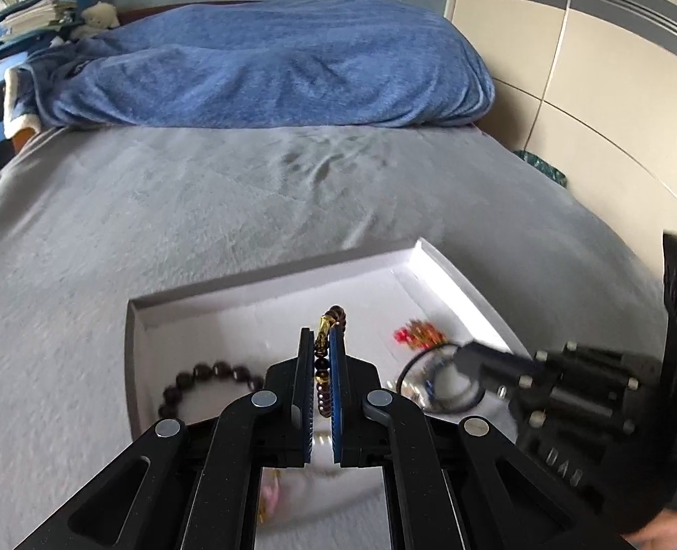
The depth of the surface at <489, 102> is 760 mm.
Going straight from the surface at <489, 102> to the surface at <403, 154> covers 455 mm.
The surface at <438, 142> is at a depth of 715 mm.
